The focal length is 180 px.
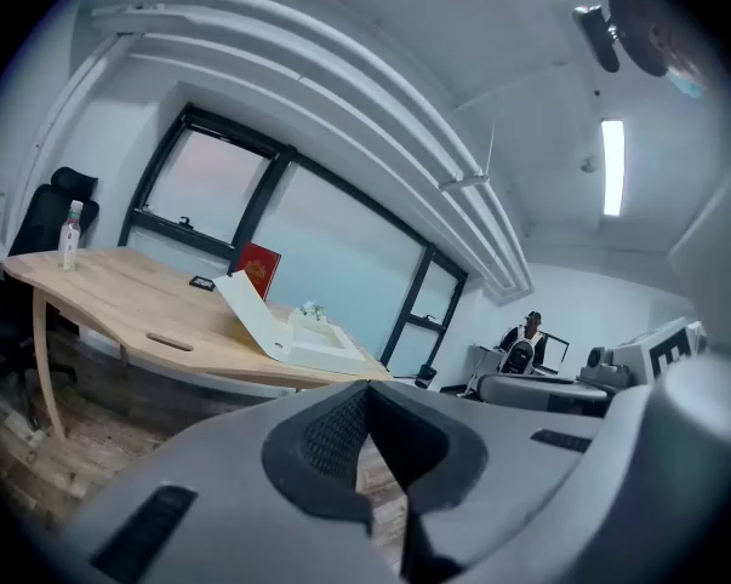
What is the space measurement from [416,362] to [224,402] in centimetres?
223.7

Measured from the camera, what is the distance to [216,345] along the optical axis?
1.248 ft

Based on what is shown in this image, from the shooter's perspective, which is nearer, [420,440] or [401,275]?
[420,440]

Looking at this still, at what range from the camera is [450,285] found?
2428mm

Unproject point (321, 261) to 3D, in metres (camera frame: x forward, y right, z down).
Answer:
(1.495, -0.364, -0.258)

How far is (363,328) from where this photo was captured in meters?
1.853

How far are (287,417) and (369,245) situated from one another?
66.68 inches

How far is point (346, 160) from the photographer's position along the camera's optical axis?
1.127 m

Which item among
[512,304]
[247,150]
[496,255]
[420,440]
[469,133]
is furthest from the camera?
[512,304]

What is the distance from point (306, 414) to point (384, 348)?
2.081 metres

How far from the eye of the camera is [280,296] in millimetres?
1392

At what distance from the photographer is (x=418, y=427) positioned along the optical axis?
6.2cm

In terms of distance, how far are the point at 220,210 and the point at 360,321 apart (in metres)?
1.522

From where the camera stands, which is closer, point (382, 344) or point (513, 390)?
point (513, 390)

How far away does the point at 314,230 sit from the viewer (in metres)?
1.412

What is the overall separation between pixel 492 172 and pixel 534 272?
5.950 ft

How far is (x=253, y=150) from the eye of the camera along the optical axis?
100.7cm

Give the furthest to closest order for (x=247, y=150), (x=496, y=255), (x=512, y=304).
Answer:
1. (x=512, y=304)
2. (x=496, y=255)
3. (x=247, y=150)

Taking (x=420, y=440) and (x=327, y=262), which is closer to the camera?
(x=420, y=440)

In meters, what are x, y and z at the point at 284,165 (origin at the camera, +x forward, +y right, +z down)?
(1.101, -0.581, -0.907)

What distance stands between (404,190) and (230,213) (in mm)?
1335

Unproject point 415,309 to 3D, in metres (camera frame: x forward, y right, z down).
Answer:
(2.175, 0.603, 0.214)

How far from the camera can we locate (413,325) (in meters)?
2.211
